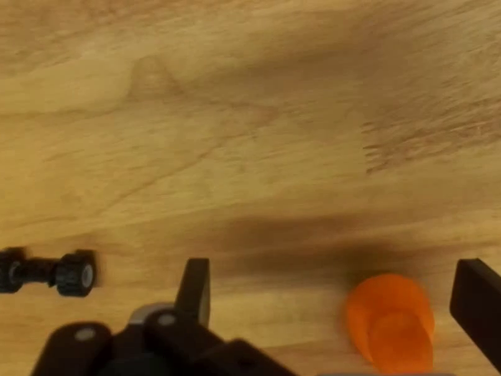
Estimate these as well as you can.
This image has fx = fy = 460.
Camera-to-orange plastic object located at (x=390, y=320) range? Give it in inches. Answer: 6.9
